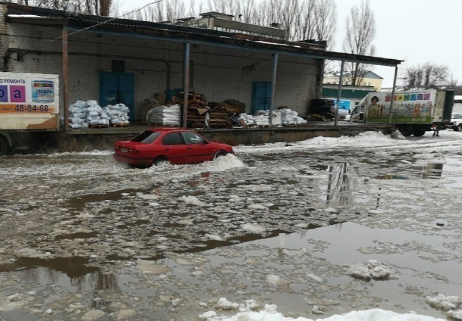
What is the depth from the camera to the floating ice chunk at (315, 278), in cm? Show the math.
Opposite edges: (306, 274), (322, 281)
Real size across the line of sight: about 23.9 cm
Apparent size = sqrt((322 - 306)^2 + (281 - 274)^2) = 17 px
Focal length: about 420 px
Distance from the camera = focal length * real size / apparent size = 420 * 23.9 / 17 = 590.5 cm
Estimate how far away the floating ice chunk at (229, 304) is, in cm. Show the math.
Opposite edges: (218, 300), (237, 309)
Real size across the line of sight: about 24.7 cm
Apparent size = sqrt((237 - 218)^2 + (309 - 300)^2) = 21 px
Distance from the camera = focal length * real size / apparent size = 420 * 24.7 / 21 = 494.0 cm
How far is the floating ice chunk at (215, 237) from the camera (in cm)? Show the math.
Opposite edges: (206, 236), (223, 238)
Real size across the line of sight: about 29.6 cm
Apparent size = sqrt((223 - 206)^2 + (238 - 236)^2) = 17 px
Distance from the camera = focal length * real size / apparent size = 420 * 29.6 / 17 = 731.3 cm
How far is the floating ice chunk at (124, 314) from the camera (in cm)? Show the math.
Opposite edges: (116, 315), (134, 312)
Real size across the line of sight: about 19.7 cm
Apparent size = sqrt((134 - 116)^2 + (315 - 312)^2) = 18 px
Distance from the camera = focal length * real size / apparent size = 420 * 19.7 / 18 = 459.7 cm
